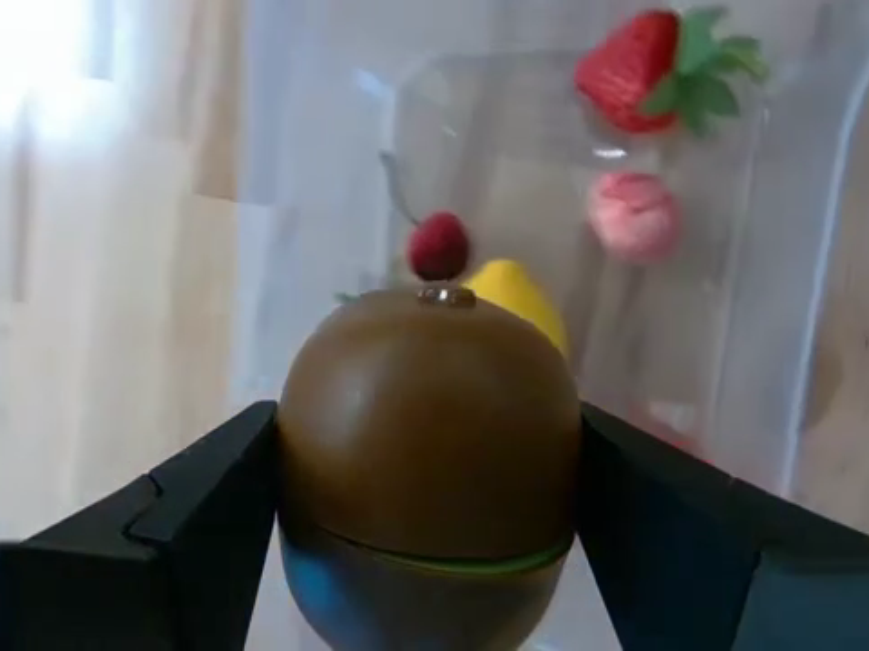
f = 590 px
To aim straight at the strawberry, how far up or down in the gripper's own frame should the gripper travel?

Up: 6.9 cm

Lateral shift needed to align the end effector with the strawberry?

Right: 6.8 cm

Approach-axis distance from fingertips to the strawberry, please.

7.8 cm

